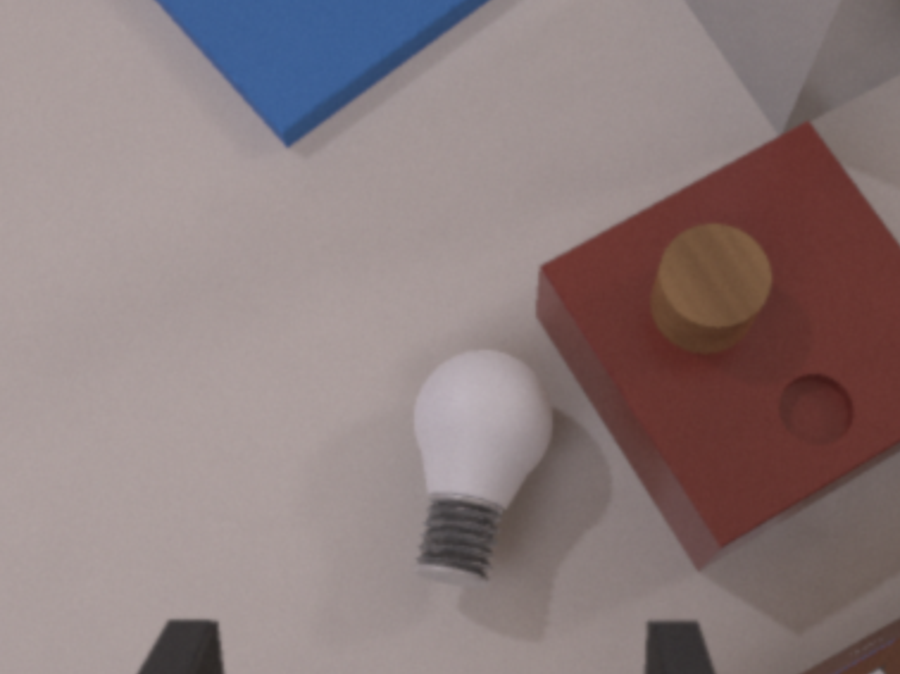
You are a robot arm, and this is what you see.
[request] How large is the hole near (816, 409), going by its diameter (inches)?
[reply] 0.6
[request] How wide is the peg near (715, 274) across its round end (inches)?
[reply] 0.9
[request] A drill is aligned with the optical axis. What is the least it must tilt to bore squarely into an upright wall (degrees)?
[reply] 69
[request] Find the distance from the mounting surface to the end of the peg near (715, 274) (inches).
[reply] 0.6
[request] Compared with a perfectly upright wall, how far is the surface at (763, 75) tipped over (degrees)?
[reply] 0
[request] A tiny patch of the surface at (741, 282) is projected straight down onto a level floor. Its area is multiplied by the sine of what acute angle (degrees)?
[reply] 90
